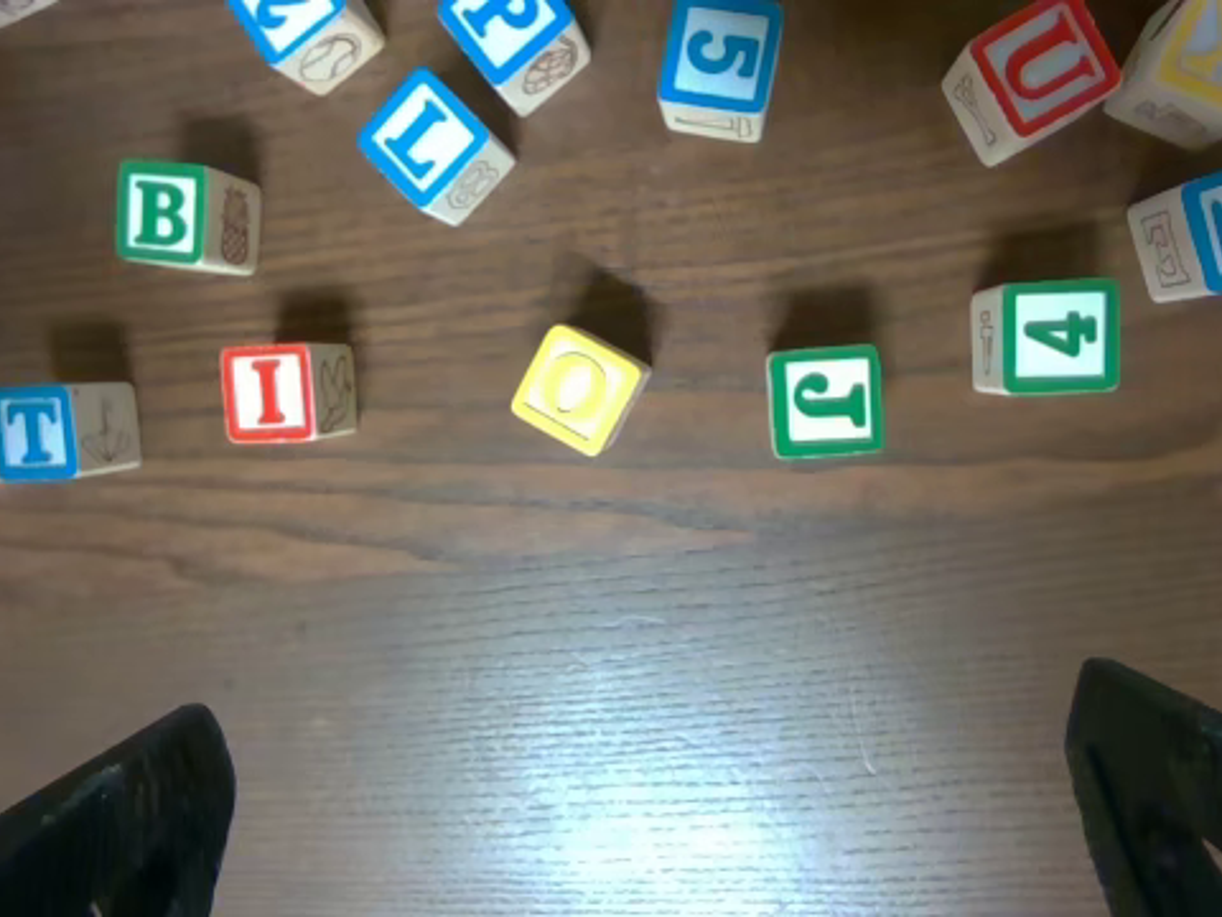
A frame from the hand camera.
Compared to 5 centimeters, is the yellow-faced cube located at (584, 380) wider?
no
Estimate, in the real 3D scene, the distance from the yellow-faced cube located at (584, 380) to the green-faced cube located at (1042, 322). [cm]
12.6 centimeters
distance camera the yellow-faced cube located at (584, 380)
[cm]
23.9 centimeters
